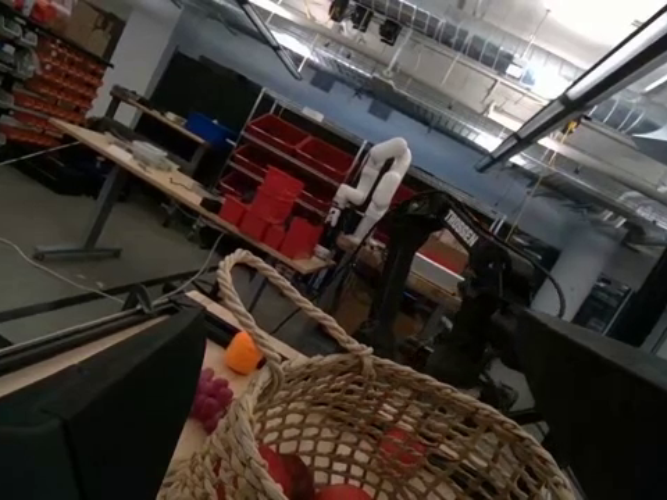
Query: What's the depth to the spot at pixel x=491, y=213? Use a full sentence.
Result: The distance from the camera to the spot at pixel x=491, y=213 is 5.19m.
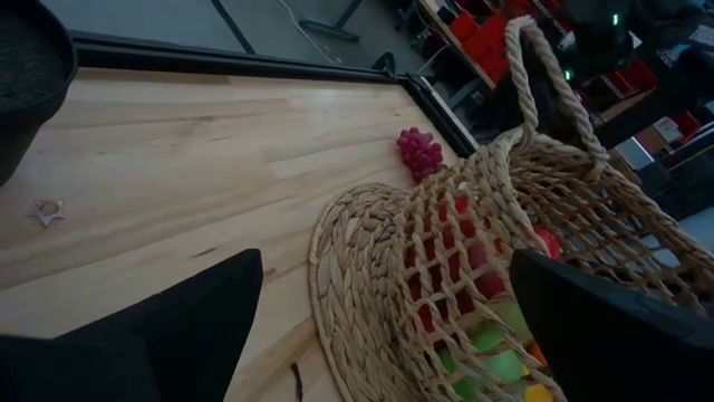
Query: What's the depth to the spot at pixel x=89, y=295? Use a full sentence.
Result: The distance from the camera to the spot at pixel x=89, y=295 is 0.22m.
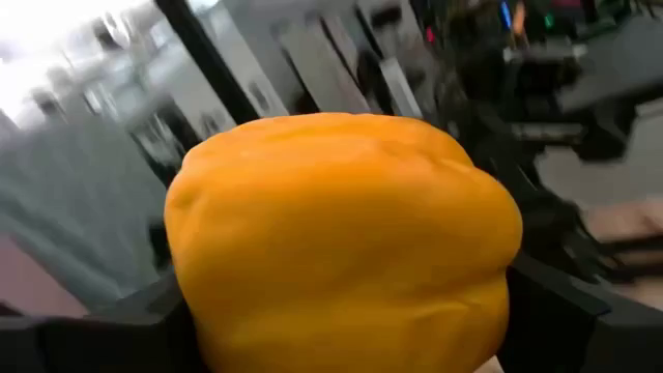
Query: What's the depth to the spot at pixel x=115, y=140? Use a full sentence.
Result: The distance from the camera to the spot at pixel x=115, y=140 is 2.11m.
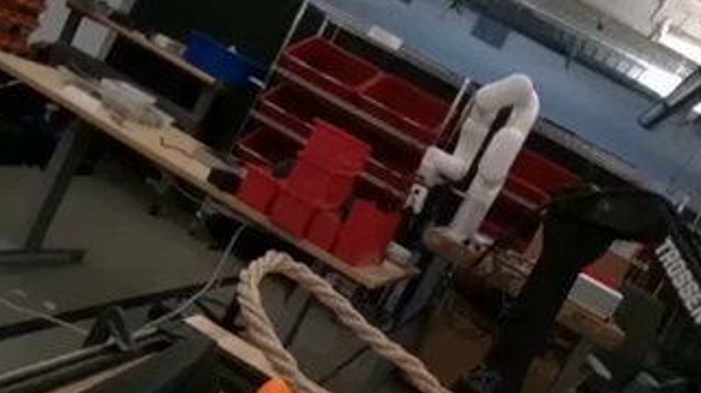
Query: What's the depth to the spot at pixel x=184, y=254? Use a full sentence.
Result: The distance from the camera to the spot at pixel x=184, y=254 is 4.57m.
